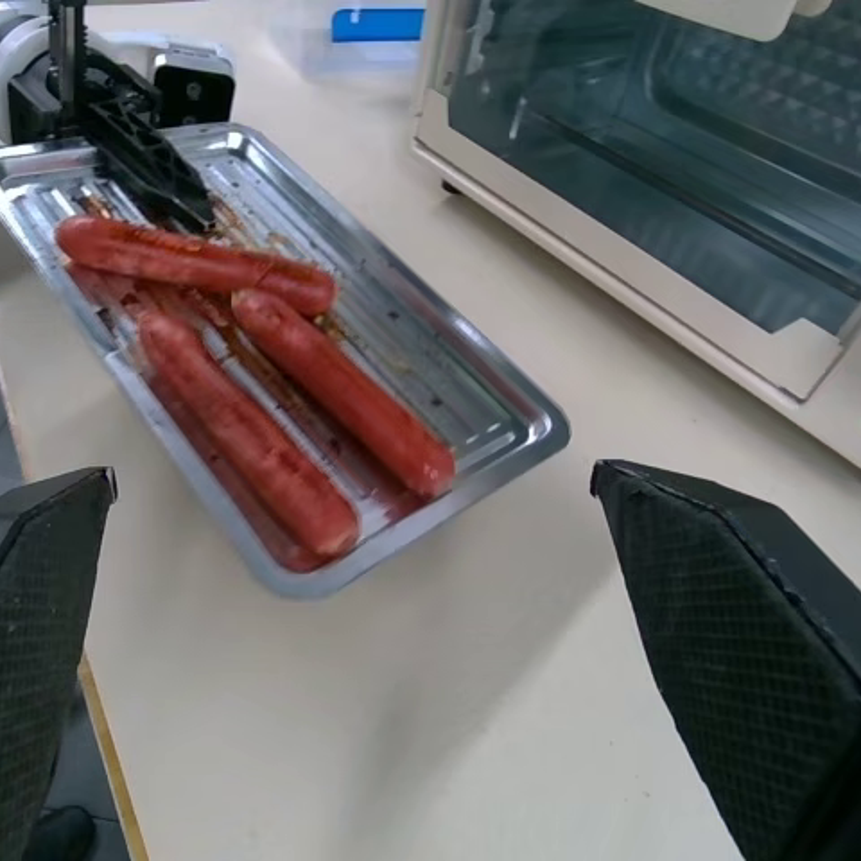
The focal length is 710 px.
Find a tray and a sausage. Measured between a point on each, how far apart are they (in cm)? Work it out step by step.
Tray: at (422, 350), depth ≈ 26.5 cm
Sausage: at (298, 348), depth ≈ 23.4 cm
Offset in the image plane ≈ 4.5 cm
Depth offset = 26.5 − 23.4 = 3.1 cm
Distance = √(offset in the image plane² + depth offset²) = √(4.5² + 3.1²) = 5.5 cm
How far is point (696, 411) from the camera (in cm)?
33.0
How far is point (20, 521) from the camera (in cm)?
7.6
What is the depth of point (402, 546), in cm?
19.9
